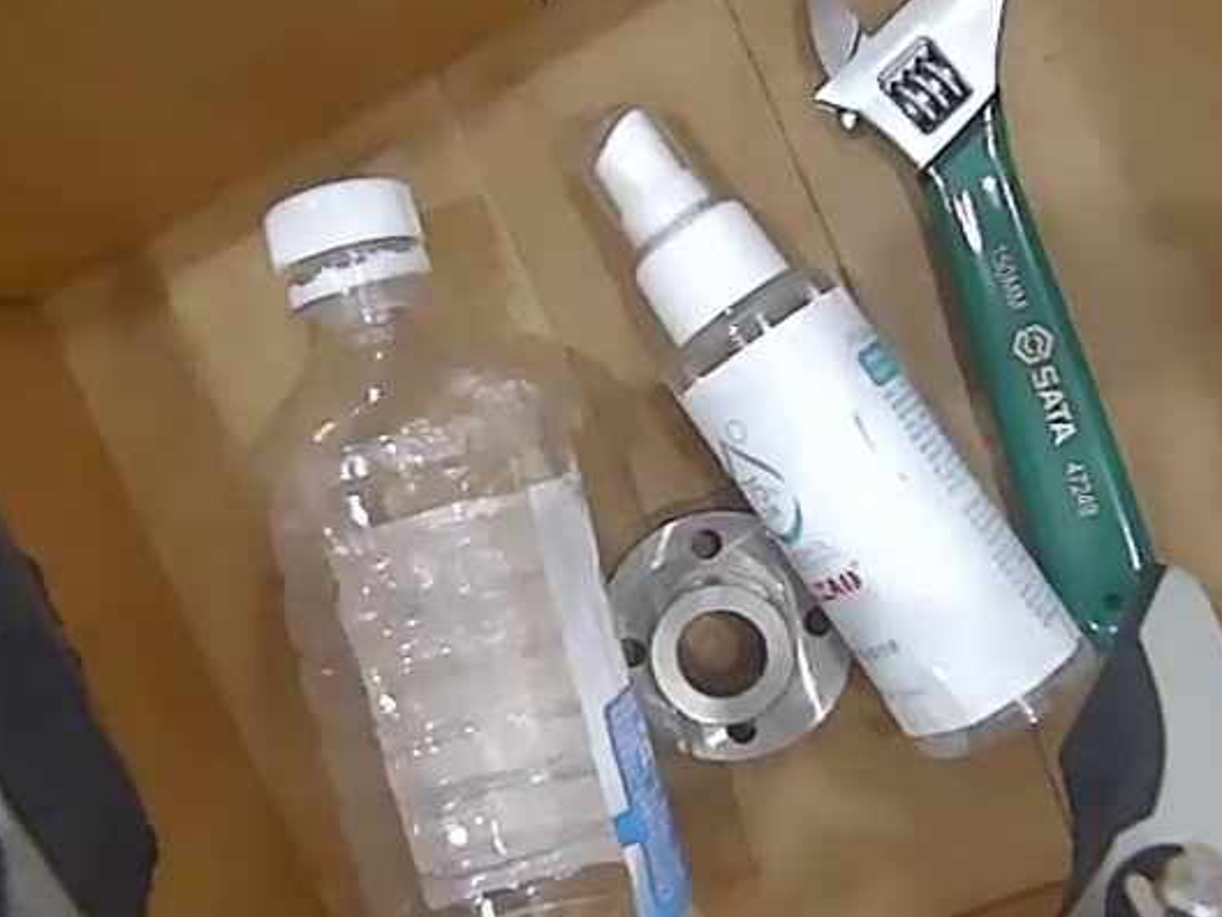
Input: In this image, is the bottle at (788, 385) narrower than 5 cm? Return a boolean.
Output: true
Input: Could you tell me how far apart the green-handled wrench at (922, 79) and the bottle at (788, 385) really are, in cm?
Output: roughly 6.8 cm
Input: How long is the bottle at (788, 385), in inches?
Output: roughly 5.5 in
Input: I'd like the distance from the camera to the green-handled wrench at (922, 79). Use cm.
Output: roughly 21.3 cm
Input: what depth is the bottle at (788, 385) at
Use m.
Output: roughly 0.203 m
